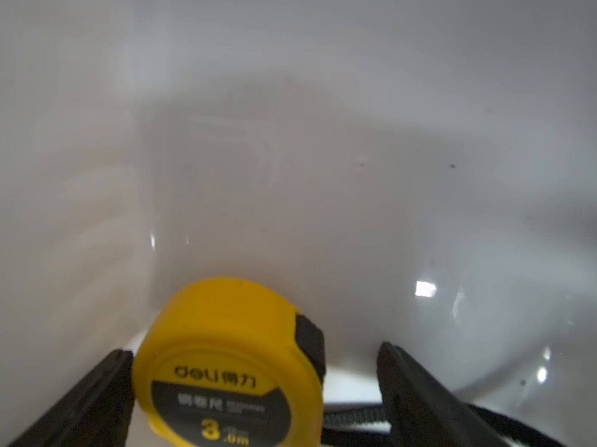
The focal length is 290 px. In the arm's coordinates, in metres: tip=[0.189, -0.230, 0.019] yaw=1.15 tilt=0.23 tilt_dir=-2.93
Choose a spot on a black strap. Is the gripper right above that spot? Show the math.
Black strap: at (351, 415)
Going straight down, the gripper lands at: (257, 363)
Gap right in the image ≈ 0.033 m
Gap up in the image ≈ -0.023 m
Image right, in the arm's axes = (cos(yaw), sin(yaw)) = (cos(1.15), sin(1.15)) = (0.408, 0.913)
Image up, in the arm's axes = (-sin(yaw), cos(yaw)) = (-0.913, 0.408)
Move = gap right × image right + gap up × image up = 0.033 × (0.408, 0.913) + (-0.023) × (-0.913, 0.408) = (0.034, 0.021) m
Goal = tip + move = (0.189, -0.230) + (0.034, 0.021) = (0.223, -0.209) m
Distance to move = √(0.034² + 0.021²) = 0.040 m
Lined up (within 0.02 m)? 0.040 ≥ 0.02, so no
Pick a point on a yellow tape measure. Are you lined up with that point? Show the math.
Yellow tape measure: at (228, 340)
Going straight down, the gripper lands at: (257, 363)
Gap right in the image ≈ -0.004 m
Gap up in the image ≈ 0.022 m
Image right, in the arm's axes = (cos(yaw), sin(yaw)) = (cos(1.15), sin(1.15)) = (0.408, 0.913)
Image up, in the arm's axes = (-sin(yaw), cos(yaw)) = (-0.913, 0.408)
Move = gap right × image right + gap up × image up = -0.004 × (0.408, 0.913) + 0.022 × (-0.913, 0.408) = (-0.022, 0.005) m
Goal = tip + move = (0.189, -0.230) + (-0.022, 0.005) = (0.167, -0.225) m
Distance to move = √((-0.022)² + 0.005²) = 0.023 m
Lined up (within 0.02 m)? 0.023 ≥ 0.02, so no
